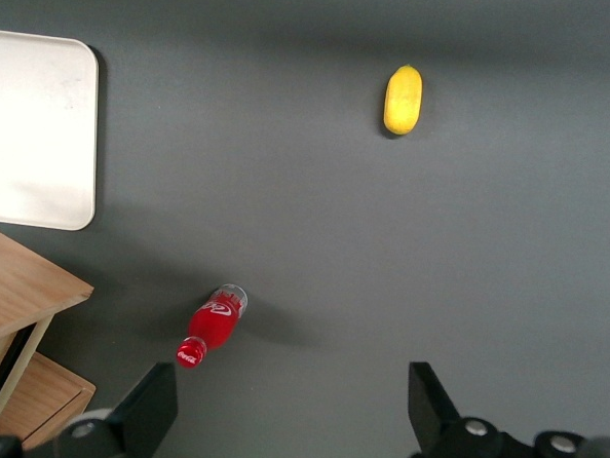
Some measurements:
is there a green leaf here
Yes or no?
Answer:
No
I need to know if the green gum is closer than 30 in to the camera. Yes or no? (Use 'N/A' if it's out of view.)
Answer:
N/A
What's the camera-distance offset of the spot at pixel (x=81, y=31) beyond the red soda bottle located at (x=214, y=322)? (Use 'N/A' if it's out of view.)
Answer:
3.0 in
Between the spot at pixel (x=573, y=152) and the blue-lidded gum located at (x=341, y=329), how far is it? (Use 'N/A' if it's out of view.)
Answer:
N/A
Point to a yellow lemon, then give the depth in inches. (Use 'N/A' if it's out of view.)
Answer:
(x=403, y=101), 20.1 in
